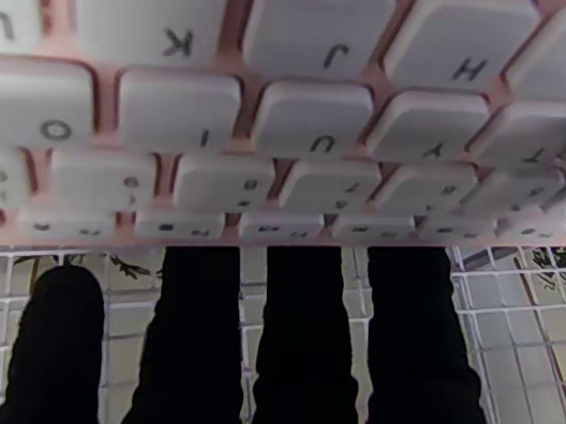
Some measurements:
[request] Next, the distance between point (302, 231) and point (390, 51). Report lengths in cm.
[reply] 4.6
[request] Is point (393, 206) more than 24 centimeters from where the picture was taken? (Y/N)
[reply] N
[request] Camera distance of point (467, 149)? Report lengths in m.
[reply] 0.091
